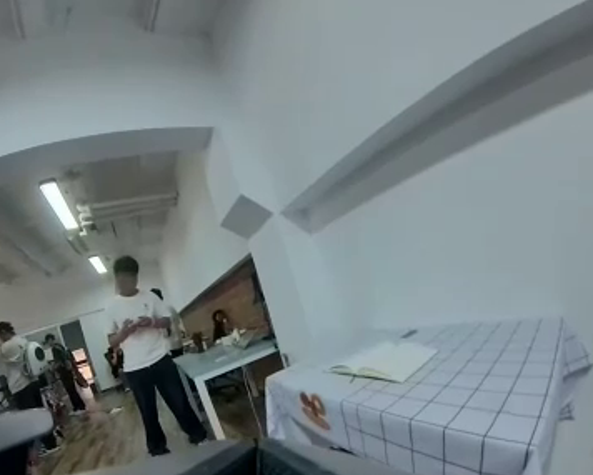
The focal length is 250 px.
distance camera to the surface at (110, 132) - 1.22 meters
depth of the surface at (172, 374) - 1.70 meters
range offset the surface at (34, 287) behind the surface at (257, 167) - 2.66 meters
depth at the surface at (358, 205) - 1.19 meters
